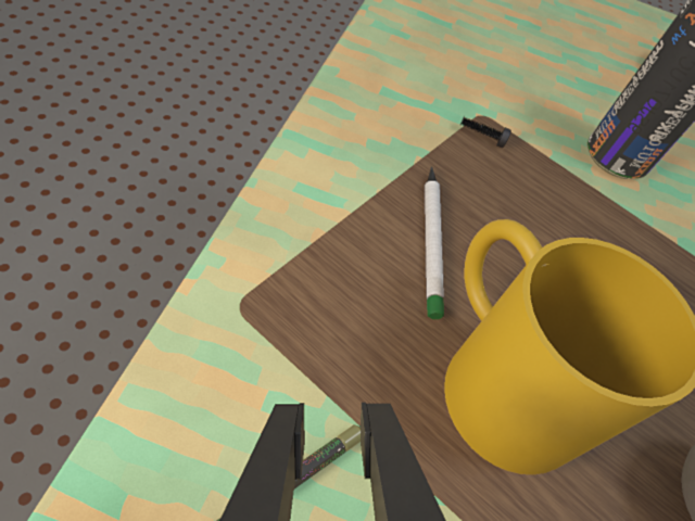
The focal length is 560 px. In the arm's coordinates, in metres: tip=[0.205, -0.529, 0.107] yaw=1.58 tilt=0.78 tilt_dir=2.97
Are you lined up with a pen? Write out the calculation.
Pen: pixel (433, 249)
Spot straight below the gripper: (287, 512)
Gap right in the image ≈ 0.081 m
Gap up in the image ≈ 0.149 m
Image right, in the arm's axes = (cos(yaw), sin(yaw)) = (cos(1.58), sin(1.58)) = (-0.009, 1.000)
Image up, in the arm's axes = (-sin(yaw), cos(yaw)) = (-1.000, -0.009)
Move = gap right * image right + gap up * image up = 0.081 * (-0.009, 1.000) + 0.149 * (-1.000, -0.009) = (-0.150, 0.080) m
Goal = tip + move = (0.205, -0.529) + (-0.150, 0.080) = (0.055, -0.449) m
Distance to move = sqrt((-0.150)^2 + 0.080^2) = 0.170 m
Lined up (within 0.02 m)? 0.170 >= 0.02, so no
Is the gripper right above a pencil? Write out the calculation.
Pencil: pixel (328, 454)
Spot straight below the gripper: (287, 512)
Gap right in the image ≈ 0.017 m
Gap up in the image ≈ 0.024 m
Image right, in the arm's axes = (cos(yaw), sin(yaw)) = (cos(1.58), sin(1.58)) = (-0.009, 1.000)
Image up, in the arm's axes = (-sin(yaw), cos(yaw)) = (-1.000, -0.009)
Move = gap right * image right + gap up * image up = 0.017 * (-0.009, 1.000) + 0.024 * (-1.000, -0.009) = (-0.024, 0.017) m
Goal = tip + move = (0.205, -0.529) + (-0.024, 0.017) = (0.181, -0.512) m
Distance to move = sqrt((-0.024)^2 + 0.017^2) = 0.029 m
Lined up (within 0.02 m)? 0.029 >= 0.02, so no
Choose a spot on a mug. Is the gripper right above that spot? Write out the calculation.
Mug: pixel (590, 328)
Spot straight below the gripper: (287, 512)
Gap right in the image ≈ 0.147 m
Gap up in the image ≈ 0.083 m
Image right, in the arm's axes = (cos(yaw), sin(yaw)) = (cos(1.58), sin(1.58)) = (-0.009, 1.000)
Image up, in the arm's axes = (-sin(yaw), cos(yaw)) = (-1.000, -0.009)
Move = gap right * image right + gap up * image up = 0.147 * (-0.009, 1.000) + 0.083 * (-1.000, -0.009) = (-0.084, 0.146) m
Goal = tip + move = (0.205, -0.529) + (-0.084, 0.146) = (0.121, -0.383) m
Distance to move = sqrt((-0.084)^2 + 0.146^2) = 0.168 m
Lined up (within 0.02 m)? 0.168 >= 0.02, so no
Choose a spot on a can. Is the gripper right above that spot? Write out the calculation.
Can: pixel (651, 105)
Spot straight below the gripper: (287, 512)
Gap right in the image ≈ 0.231 m
Gap up in the image ≈ 0.254 m
Image right, in the arm's axes = (cos(yaw), sin(yaw)) = (cos(1.58), sin(1.58)) = (-0.009, 1.000)
Image up, in the arm's axes = (-sin(yaw), cos(yaw)) = (-1.000, -0.009)
Move = gap right * image right + gap up * image up = 0.231 * (-0.009, 1.000) + 0.254 * (-1.000, -0.009) = (-0.256, 0.229) m
Goal = tip + move = (0.205, -0.529) + (-0.256, 0.229) = (-0.051, -0.300) m
Distance to move = sqrt((-0.256)^2 + 0.229^2) = 0.343 m
Lined up (within 0.02 m)? 0.343 >= 0.02, so no
